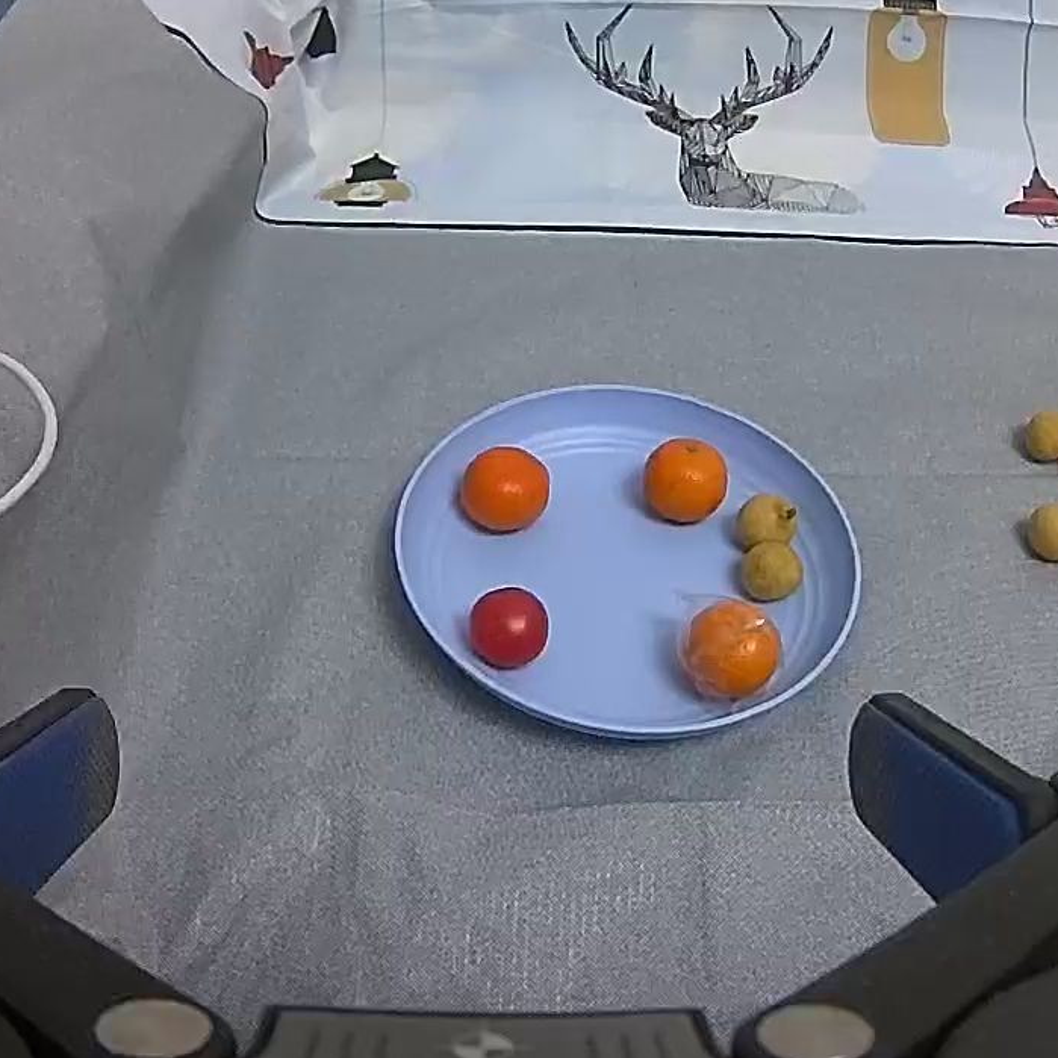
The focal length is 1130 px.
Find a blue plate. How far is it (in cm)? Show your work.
Position in the image: (619, 577)
Endpoints: (397, 562), (858, 562)
Size in pixels = 858 - 397 = 461 px
Physical size ≈ 19.8 cm
Depth = focal length × physical size / size in pixels = 1130 × 19.8 / 461 = 48.5 cm
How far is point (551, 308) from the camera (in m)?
0.634
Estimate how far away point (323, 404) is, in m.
0.568
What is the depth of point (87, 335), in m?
0.430
